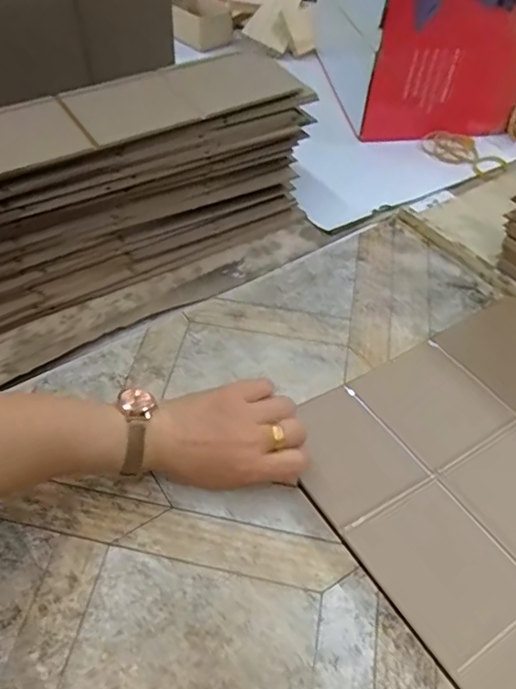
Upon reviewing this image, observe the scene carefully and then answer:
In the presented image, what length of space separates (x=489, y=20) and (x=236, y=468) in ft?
2.19

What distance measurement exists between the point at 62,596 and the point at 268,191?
1.579 feet

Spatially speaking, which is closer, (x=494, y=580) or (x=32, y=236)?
(x=494, y=580)

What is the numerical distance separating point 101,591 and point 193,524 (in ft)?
0.27

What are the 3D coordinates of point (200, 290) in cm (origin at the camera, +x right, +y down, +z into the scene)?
(-6.5, -6.0, 61.3)

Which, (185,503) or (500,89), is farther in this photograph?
(500,89)

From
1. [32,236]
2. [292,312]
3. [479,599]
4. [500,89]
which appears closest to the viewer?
[479,599]

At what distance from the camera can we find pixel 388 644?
37.6 cm

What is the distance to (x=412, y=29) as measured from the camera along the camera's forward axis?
0.72m

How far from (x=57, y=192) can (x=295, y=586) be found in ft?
1.30

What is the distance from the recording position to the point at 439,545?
420 mm

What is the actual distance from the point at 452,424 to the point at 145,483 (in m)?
0.27

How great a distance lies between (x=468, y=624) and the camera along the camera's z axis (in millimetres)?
383

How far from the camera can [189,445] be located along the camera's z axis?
40.1 cm

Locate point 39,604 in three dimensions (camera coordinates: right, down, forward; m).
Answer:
(-0.154, 0.184, 0.376)

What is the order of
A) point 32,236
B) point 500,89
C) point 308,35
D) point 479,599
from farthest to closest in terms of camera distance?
point 308,35 > point 500,89 > point 32,236 > point 479,599

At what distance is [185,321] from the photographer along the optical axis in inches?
22.46

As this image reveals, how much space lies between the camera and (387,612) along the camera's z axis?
0.39 meters

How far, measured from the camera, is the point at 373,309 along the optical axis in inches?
23.35

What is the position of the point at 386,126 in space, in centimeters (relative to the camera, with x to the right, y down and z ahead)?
(18.4, -31.3, 82.2)

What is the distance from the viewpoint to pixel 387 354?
1.801ft

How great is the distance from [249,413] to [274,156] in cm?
34.1
